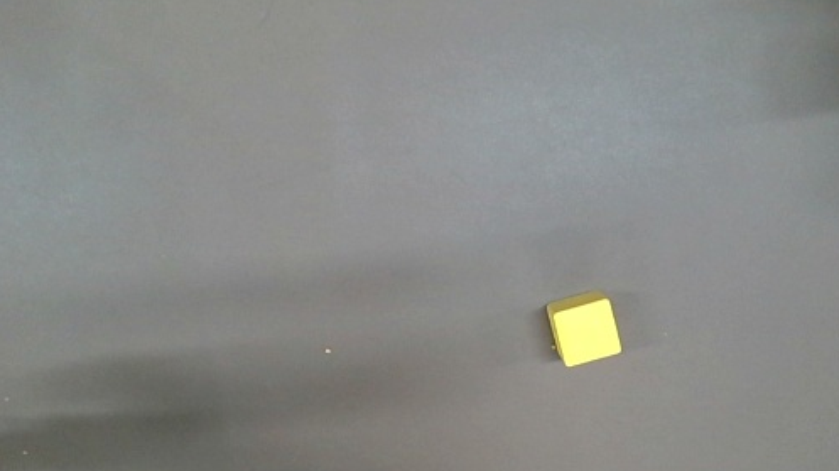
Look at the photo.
(1) Estimate the yellow block's real width, not how big it looks in the image. In cm, please. Leave out the unit.
Solution: 6
